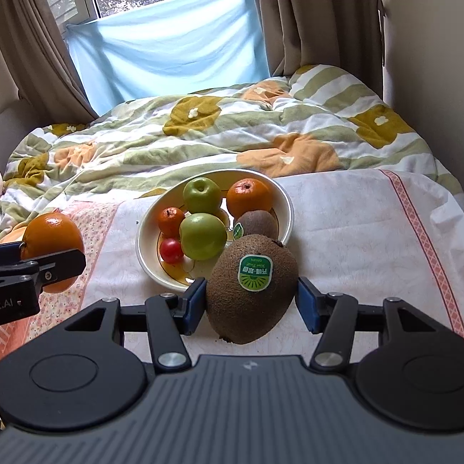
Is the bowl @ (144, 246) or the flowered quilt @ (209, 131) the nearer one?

The bowl, it seems.

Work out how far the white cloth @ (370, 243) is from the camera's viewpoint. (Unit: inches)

The depth is 11.7 in.

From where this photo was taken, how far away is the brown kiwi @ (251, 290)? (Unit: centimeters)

Estimated at 11.6 cm.

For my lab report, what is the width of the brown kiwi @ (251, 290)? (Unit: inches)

Around 1.6 in, I'd say.

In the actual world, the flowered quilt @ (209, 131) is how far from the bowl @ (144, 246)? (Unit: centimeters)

It's about 64.4 cm.

